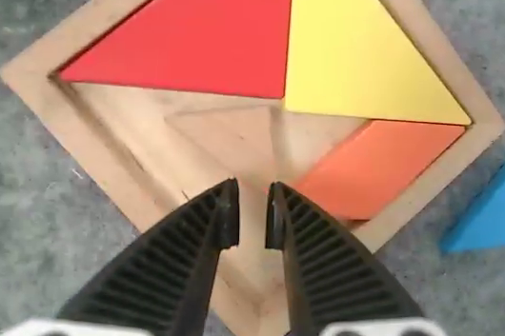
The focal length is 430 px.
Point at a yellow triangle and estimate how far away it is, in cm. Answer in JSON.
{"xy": [351, 49], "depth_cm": 14.4}
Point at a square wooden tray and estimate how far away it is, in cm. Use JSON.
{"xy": [45, 79], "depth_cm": 13.1}
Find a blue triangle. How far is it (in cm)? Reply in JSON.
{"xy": [494, 208], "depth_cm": 16.0}
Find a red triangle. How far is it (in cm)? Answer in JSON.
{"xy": [198, 22], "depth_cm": 13.6}
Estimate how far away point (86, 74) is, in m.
0.132
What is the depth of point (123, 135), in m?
0.141
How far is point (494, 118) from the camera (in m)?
0.157
